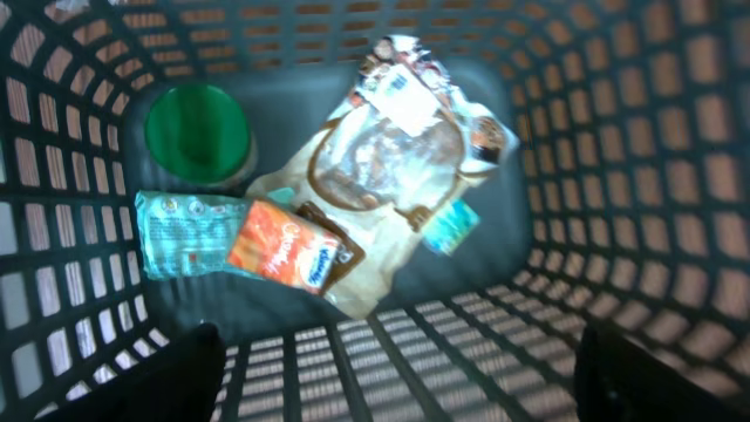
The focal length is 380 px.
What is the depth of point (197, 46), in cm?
27.8
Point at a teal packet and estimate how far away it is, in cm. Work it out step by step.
Position in the image: (176, 232)
Opposite edges: (195, 194), (197, 275)
Span in pixels = √((197 − 195)² + (275 − 194)²) = 81 px
Physical span ≈ 6.4 cm
Depth = focal length × physical span / span in pixels = 380 × 6.4 / 81 = 30.0 cm
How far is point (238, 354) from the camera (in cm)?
29.9
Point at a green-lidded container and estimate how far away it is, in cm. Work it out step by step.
Position in the image: (197, 133)
Opposite edges: (144, 136), (252, 136)
Span in pixels = 252 − 144 = 108 px
Physical span ≈ 6.8 cm
Depth = focal length × physical span / span in pixels = 380 × 6.8 / 108 = 23.9 cm
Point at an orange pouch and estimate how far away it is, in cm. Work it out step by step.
Position in the image: (281, 253)
Opposite edges: (240, 229), (328, 270)
Span in pixels = √((328 − 240)² + (270 − 229)²) = 97 px
Physical span ≈ 7.1 cm
Depth = focal length × physical span / span in pixels = 380 × 7.1 / 97 = 27.8 cm
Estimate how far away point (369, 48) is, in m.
0.326
